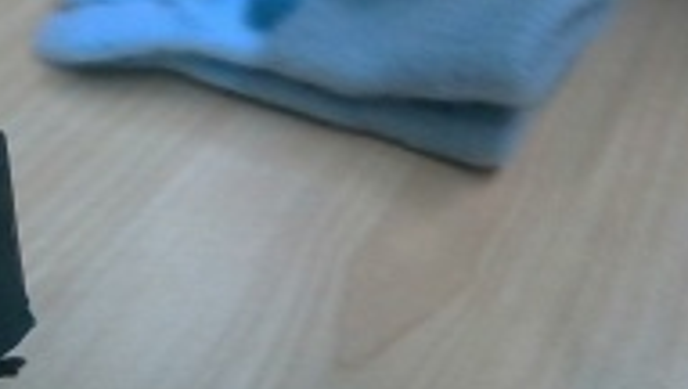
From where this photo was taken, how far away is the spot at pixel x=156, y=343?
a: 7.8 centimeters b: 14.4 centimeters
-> b
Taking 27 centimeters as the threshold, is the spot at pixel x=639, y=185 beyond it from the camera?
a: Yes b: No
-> b
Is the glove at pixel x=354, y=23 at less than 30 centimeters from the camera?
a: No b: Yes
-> b
